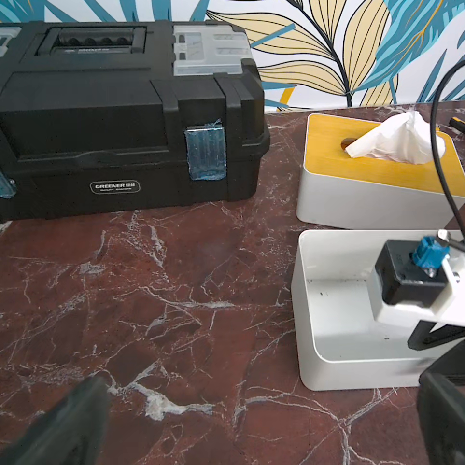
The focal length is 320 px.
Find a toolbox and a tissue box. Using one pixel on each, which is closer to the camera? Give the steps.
Toolbox: at (48, 120), depth ≈ 34.5 cm
Tissue box: at (357, 193), depth ≈ 42.0 cm
Comparison: 34.5 < 42.0
Closer to the camera: toolbox
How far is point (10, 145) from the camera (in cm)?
35.1
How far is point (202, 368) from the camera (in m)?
0.346
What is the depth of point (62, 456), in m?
0.075
